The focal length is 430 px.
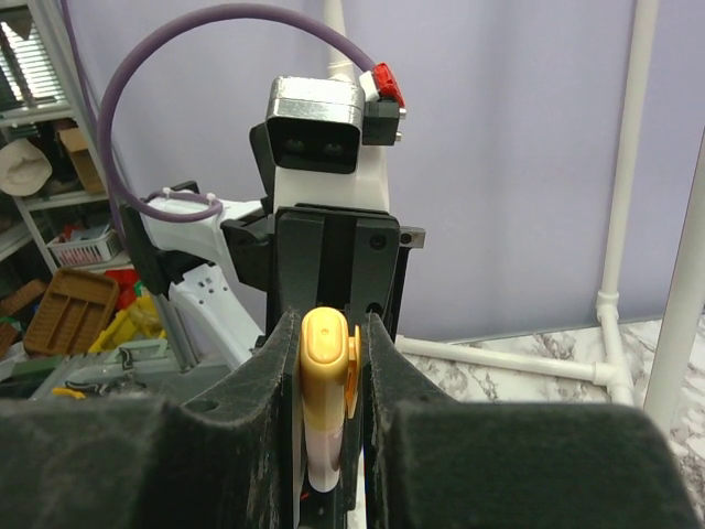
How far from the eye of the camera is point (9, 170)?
195.9 cm

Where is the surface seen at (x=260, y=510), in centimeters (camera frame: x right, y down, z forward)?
(-1.5, 3.7, 6.6)

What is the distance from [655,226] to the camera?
730 millimetres

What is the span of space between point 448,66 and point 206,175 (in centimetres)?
38.8

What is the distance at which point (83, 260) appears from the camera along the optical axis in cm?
220.5

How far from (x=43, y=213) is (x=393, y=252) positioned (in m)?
2.661

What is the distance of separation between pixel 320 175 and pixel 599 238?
673mm

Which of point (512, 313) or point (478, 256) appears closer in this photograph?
point (478, 256)

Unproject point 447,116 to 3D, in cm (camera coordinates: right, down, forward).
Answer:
(13.4, -22.1, 63.0)

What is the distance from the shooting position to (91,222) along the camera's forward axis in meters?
2.335

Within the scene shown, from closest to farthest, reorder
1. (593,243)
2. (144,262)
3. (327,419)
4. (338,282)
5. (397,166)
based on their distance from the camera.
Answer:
(327,419)
(338,282)
(144,262)
(397,166)
(593,243)

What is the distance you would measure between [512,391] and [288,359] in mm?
616

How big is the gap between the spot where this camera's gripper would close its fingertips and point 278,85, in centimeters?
10.3

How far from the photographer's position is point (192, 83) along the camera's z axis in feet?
1.944

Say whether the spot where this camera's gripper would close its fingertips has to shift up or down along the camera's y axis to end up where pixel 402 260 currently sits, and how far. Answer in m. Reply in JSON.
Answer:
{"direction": "up", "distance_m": 0.023}

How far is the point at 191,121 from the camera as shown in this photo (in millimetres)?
619

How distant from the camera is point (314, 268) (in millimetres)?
194

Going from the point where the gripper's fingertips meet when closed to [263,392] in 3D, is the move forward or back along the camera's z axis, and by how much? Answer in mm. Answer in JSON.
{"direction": "back", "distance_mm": 68}

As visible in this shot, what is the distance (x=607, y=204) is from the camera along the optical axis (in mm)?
696

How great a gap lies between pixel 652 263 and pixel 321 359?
84.8cm

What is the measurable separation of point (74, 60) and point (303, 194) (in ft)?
1.635

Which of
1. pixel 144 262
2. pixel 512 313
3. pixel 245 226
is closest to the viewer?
pixel 245 226

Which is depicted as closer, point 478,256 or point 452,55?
point 452,55

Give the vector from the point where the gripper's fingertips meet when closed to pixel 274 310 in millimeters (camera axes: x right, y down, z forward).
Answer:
(-32, 0, 53)

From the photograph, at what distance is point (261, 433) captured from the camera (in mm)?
60

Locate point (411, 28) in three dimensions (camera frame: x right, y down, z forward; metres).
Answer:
(0.074, -0.321, 0.574)
